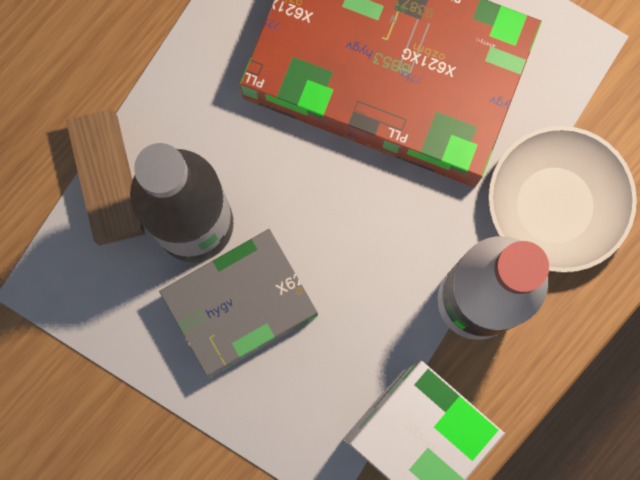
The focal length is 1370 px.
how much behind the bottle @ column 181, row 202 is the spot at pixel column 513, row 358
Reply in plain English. I'd say 6.9 inches.
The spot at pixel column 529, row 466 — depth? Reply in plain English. 74.0 inches, roughly.
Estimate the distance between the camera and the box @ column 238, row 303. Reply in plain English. 39.1 inches.
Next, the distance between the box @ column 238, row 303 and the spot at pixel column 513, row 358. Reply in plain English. Roughly 8.3 inches in a straight line.
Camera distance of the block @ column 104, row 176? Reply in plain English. Approximately 40.0 inches.
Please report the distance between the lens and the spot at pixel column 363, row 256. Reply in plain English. I'd say 40.7 inches.
